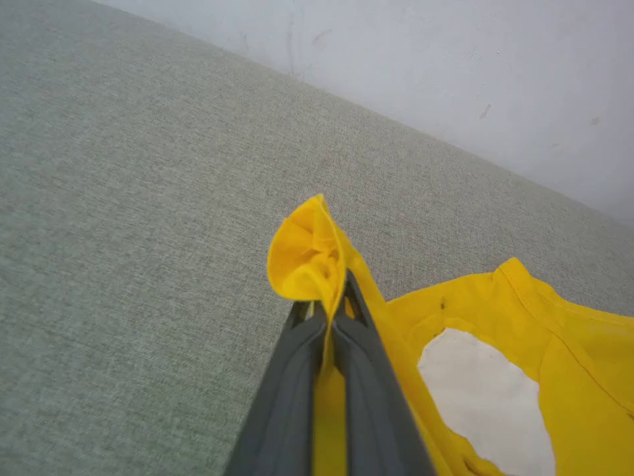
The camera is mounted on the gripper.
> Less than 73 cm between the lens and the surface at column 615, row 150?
Yep.
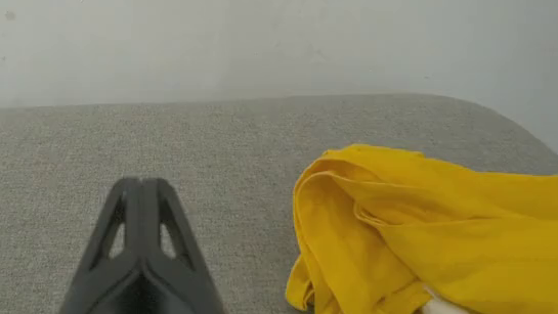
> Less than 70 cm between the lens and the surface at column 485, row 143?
Yep.
